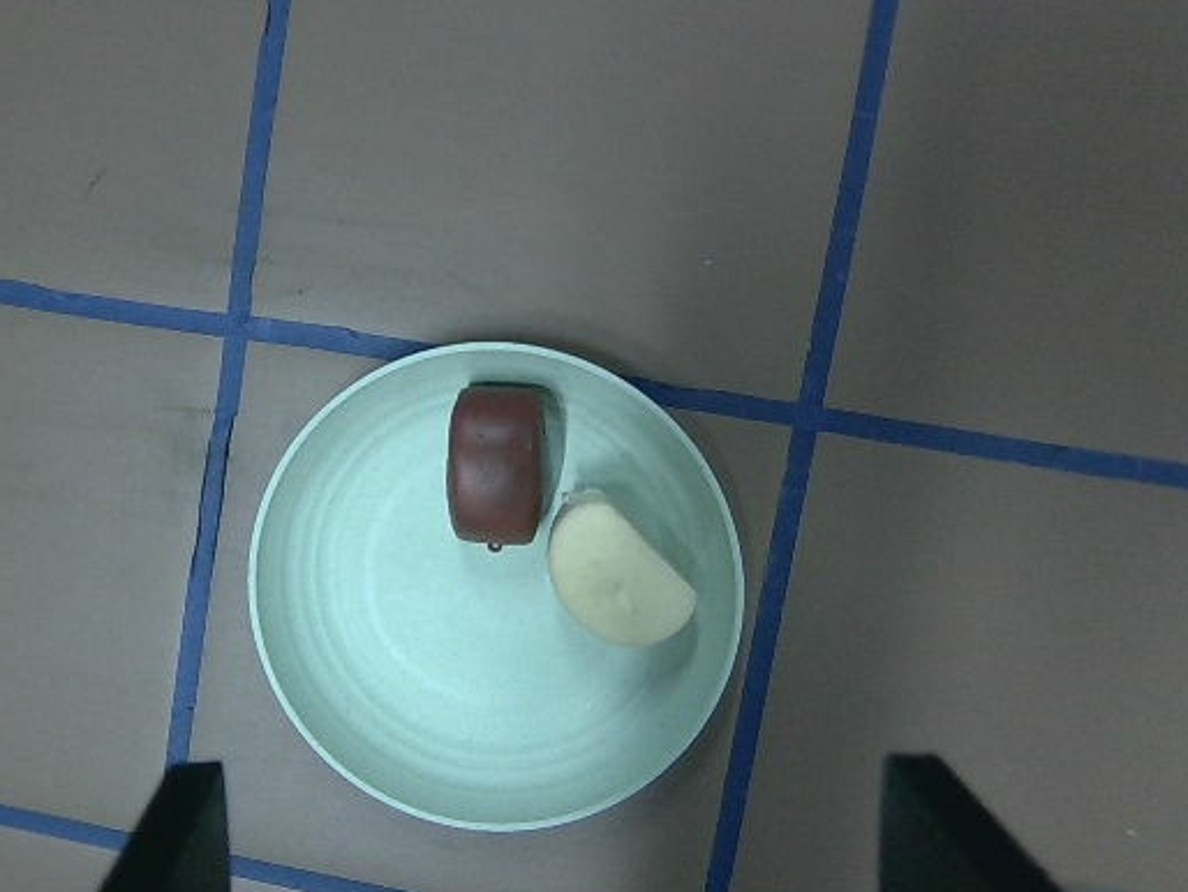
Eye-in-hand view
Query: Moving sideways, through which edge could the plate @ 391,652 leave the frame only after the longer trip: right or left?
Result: Right
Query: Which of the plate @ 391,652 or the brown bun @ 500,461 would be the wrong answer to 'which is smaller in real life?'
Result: The plate
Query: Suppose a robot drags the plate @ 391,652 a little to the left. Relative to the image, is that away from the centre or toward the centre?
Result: Away from the centre
